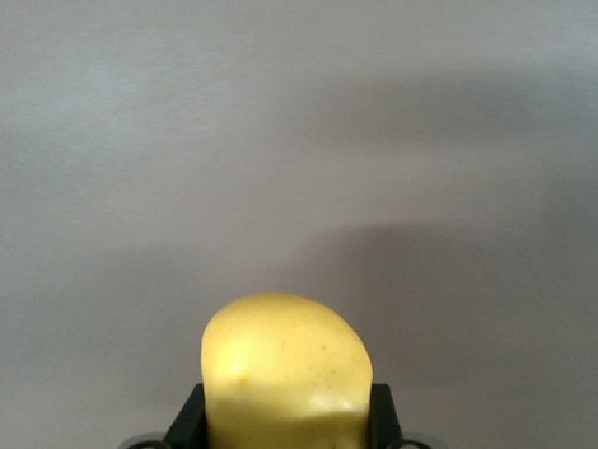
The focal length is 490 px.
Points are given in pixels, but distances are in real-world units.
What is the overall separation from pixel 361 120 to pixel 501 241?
3.68 inches

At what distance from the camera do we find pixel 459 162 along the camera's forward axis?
23.8 cm

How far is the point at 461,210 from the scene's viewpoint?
24.3cm

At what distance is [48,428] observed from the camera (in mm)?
281

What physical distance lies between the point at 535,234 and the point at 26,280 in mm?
263

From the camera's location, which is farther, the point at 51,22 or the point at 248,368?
the point at 51,22

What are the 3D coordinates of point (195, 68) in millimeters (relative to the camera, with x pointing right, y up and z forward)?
(-48, 73, 234)

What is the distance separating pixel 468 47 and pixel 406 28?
0.099ft

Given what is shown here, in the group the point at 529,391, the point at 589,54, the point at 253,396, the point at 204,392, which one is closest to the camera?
the point at 253,396

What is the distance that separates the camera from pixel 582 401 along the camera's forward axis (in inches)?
10.33

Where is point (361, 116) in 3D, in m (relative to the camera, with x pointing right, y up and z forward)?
(0.030, 0.051, 0.235)

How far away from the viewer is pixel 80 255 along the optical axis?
257 mm

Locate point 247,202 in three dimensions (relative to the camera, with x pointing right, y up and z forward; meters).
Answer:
(-0.025, 0.011, 0.247)

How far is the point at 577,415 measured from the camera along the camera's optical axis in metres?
0.264

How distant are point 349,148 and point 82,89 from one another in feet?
0.423

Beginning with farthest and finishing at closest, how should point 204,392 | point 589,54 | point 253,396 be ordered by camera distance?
point 589,54, point 204,392, point 253,396

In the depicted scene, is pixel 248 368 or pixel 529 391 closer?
pixel 248 368

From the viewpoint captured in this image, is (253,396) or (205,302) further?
(205,302)

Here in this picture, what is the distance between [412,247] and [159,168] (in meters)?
0.132

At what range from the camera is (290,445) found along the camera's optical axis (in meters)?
0.130

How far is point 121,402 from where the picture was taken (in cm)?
27.5

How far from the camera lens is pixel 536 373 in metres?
0.260

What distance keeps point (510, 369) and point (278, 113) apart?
0.183 m
